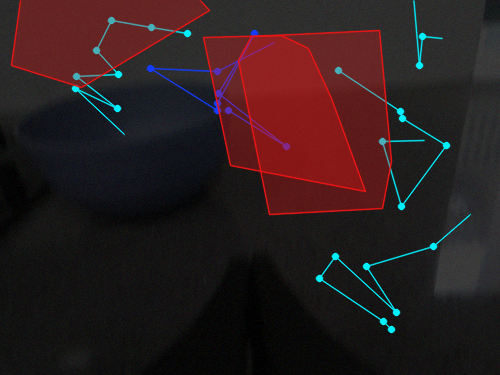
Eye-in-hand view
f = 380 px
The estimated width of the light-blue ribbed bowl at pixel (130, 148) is 124 millimetres.
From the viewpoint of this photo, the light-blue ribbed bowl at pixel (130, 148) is 215 millimetres away.
